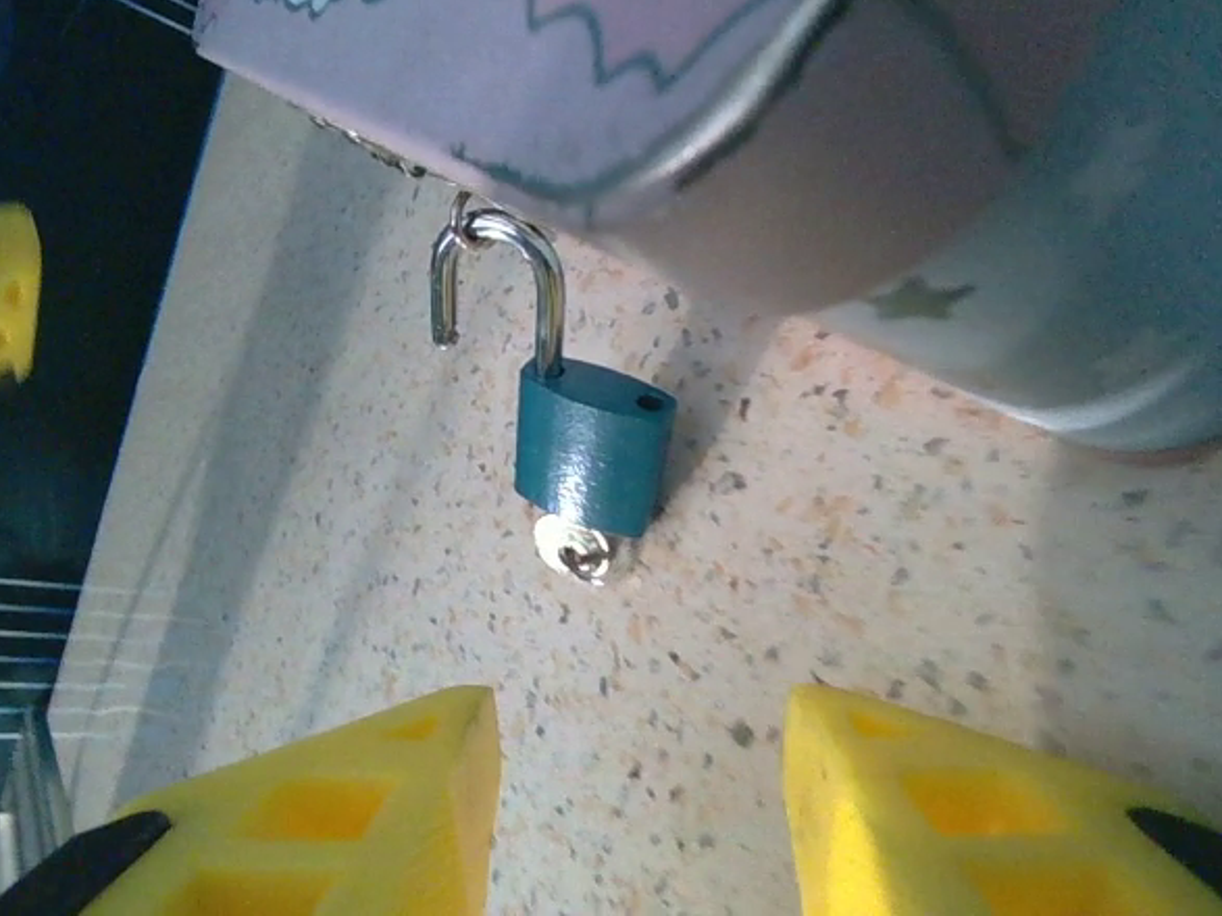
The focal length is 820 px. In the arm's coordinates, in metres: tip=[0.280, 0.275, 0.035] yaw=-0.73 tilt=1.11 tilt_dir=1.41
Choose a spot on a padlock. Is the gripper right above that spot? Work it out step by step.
Padlock: at (594, 463)
Spot straight below the gripper: (786, 732)
Gap right in the picture ≈ -0.017 m
Gap up in the picture ≈ 0.038 m
Picture right, in the arm's axes = (cos(yaw), sin(yaw)) = (cos(-0.73), sin(-0.73)) = (0.745, -0.667)
Picture up, in the arm's axes = (-sin(yaw), cos(yaw)) = (0.667, 0.745)
Move = gap right * picture right + gap up * picture up = -0.017 * (0.745, -0.667) + 0.038 * (0.667, 0.745) = (0.013, 0.040) m
Target = tip + move = (0.280, 0.275) + (0.013, 0.040) = (0.293, 0.315) m
Length of the move = sqrt(0.013^2 + 0.040^2) = 0.042 m
Lined up (within 0.02 m)? 0.042 >= 0.02, so no
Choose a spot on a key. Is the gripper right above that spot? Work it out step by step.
Key: at (577, 550)
Spot straight below the gripper: (786, 732)
Gap right in the picture ≈ -0.039 m
Gap up in the picture ≈ 0.031 m
Picture right, in the arm's axes = (cos(yaw), sin(yaw)) = (cos(-0.73), sin(-0.73)) = (0.745, -0.667)
Picture up, in the arm's axes = (-sin(yaw), cos(yaw)) = (0.667, 0.745)
Move = gap right * picture right + gap up * picture up = -0.039 * (0.745, -0.667) + 0.031 * (0.667, 0.745) = (-0.008, 0.049) m
Target = tip + move = (0.280, 0.275) + (-0.008, 0.049) = (0.272, 0.324) m
Length of the move = sqrt((-0.008)^2 + 0.049^2) = 0.050 m
Lined up (within 0.02 m)? 0.050 >= 0.02, so no
